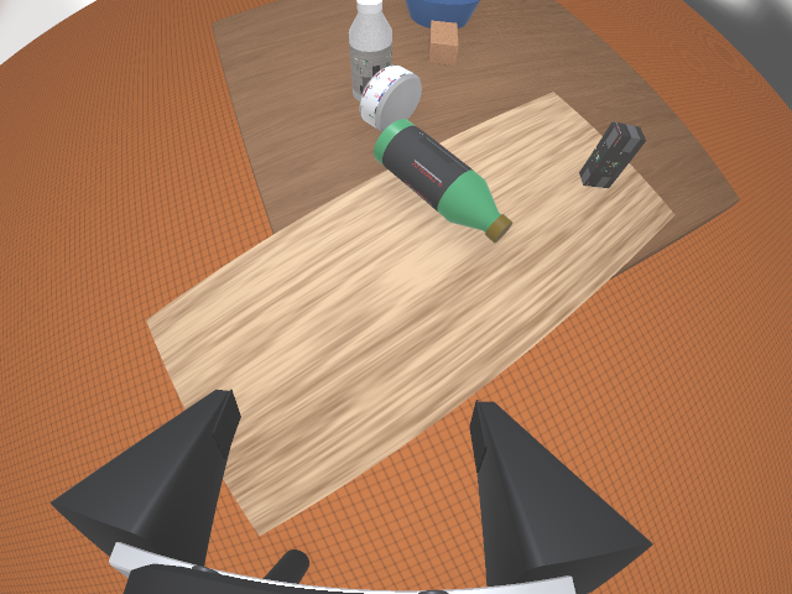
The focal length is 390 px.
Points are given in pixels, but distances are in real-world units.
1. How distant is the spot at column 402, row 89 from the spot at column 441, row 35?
18.9 centimeters
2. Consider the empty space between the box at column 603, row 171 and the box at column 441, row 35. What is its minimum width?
25.7 centimeters
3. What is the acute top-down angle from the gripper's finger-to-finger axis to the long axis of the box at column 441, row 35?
87°
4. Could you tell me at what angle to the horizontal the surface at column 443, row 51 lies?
89°
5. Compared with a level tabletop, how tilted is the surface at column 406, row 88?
89°
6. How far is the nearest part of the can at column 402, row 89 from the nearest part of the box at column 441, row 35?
10.7 centimeters
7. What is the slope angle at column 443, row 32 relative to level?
0°
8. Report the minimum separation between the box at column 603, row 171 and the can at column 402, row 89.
23.0 centimeters
